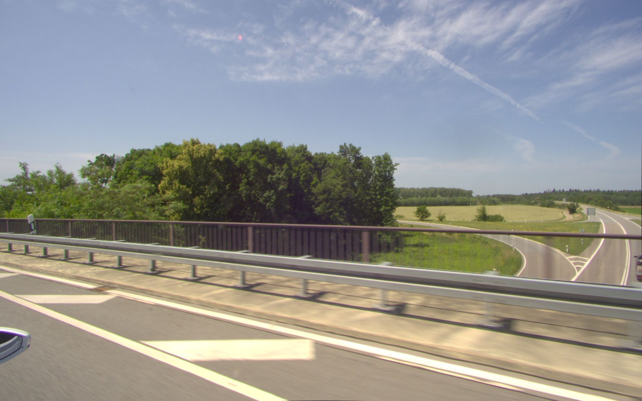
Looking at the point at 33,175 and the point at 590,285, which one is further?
the point at 590,285

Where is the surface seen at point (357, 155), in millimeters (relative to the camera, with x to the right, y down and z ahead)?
(5370, -7276, 48587)

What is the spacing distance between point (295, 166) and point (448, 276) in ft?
70.5

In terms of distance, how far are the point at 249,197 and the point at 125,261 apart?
2685 centimetres

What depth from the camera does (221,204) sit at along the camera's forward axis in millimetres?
34381

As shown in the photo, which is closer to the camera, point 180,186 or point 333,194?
point 180,186

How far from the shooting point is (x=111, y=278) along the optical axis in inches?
265

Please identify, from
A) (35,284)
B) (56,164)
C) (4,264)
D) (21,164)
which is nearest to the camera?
(35,284)

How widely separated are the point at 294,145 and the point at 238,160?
16435 millimetres

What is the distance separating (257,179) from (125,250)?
90.8ft

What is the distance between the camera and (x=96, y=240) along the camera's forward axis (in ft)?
28.2

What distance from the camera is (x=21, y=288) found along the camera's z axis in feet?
20.4

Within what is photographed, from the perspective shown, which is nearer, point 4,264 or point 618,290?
point 4,264

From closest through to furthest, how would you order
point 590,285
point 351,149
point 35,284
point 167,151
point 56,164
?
1. point 35,284
2. point 56,164
3. point 590,285
4. point 167,151
5. point 351,149

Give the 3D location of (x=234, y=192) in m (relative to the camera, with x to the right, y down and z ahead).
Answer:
(-9.45, -1.49, 35.72)

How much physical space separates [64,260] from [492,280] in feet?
113

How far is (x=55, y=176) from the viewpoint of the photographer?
83.0ft

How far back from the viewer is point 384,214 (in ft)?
186

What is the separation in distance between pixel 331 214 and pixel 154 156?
2383cm

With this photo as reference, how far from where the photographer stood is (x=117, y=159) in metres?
61.7

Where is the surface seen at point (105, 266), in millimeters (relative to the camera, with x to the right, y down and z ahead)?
(-5298, 1401, 8048)

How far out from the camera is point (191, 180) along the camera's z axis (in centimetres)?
3419

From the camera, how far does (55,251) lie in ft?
30.7
